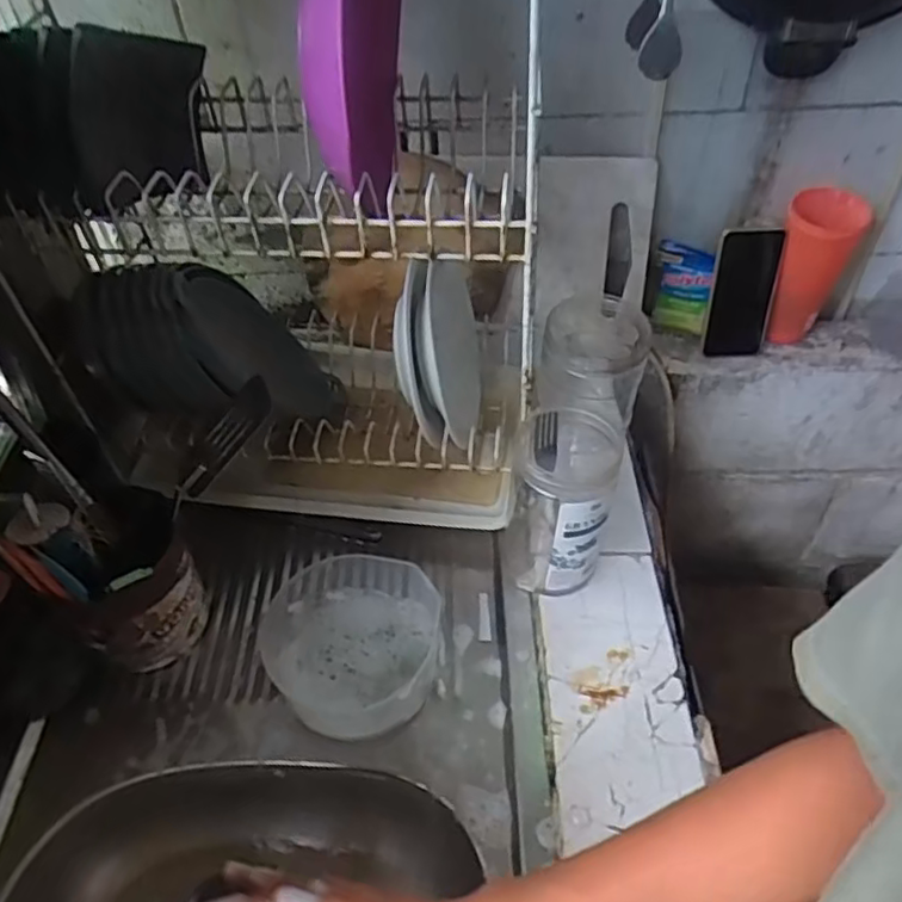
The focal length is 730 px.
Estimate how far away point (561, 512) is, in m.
0.623
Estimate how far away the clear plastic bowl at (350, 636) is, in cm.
65.3
